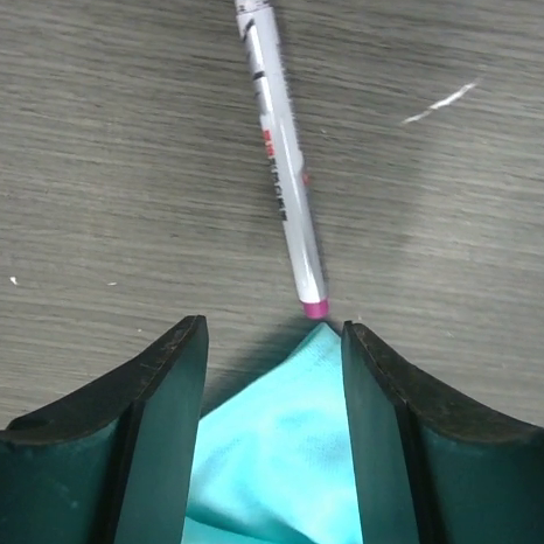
Determine if the end effector, advanced 5 inches along its pointing direction, would still be short of the white pen at x=256, y=18. Answer yes or no. Answer: No.
Determine if the end effector, advanced 1.7 inches along its pointing direction, would still be short of the purple cap. Answer yes or no. Answer: No.
What distance is the teal cloth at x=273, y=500 from the robot's fingertips? Roughly is fine. Don't use digits. Answer: Five inches.
